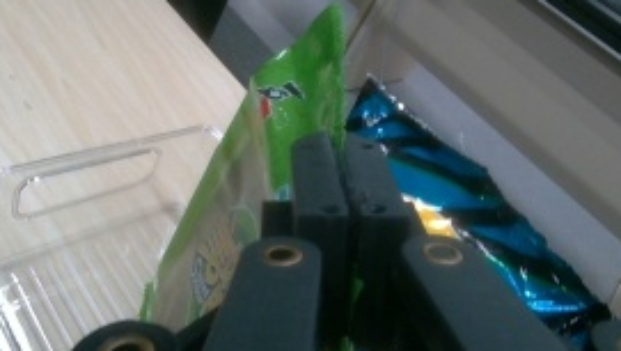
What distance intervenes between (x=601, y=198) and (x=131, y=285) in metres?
1.353

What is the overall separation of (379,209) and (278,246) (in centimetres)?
1.9

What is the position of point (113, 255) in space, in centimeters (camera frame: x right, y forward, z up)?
(-12.4, 31.1, -5.0)

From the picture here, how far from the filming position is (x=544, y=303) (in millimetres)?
161

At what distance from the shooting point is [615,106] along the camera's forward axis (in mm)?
1256

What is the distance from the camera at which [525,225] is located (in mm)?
178

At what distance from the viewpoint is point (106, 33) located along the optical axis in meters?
0.450

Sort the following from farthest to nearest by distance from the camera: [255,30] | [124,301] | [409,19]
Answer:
[255,30], [409,19], [124,301]

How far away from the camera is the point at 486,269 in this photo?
0.226 feet

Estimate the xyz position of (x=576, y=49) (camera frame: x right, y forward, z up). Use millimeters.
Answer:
(664, 1261, 317)

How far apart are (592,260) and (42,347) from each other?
1969 millimetres

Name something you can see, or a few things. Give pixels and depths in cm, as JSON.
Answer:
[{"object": "green snack packet", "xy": [257, 173], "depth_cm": 14.6}, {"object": "blue snack bag", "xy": [452, 184], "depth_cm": 19.1}]

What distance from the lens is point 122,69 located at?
0.428 m

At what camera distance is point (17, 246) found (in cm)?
28.4

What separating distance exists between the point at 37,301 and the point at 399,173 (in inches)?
8.37

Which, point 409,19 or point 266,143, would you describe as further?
point 409,19

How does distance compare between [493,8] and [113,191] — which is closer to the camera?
[113,191]

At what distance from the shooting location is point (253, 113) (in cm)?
15.3
